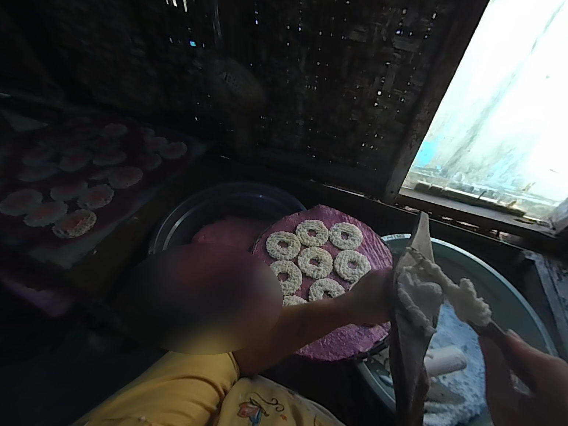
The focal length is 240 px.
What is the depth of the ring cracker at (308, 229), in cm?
61.8
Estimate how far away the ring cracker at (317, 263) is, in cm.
56.1
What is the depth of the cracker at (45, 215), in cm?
55.4
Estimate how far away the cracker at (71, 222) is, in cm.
54.1
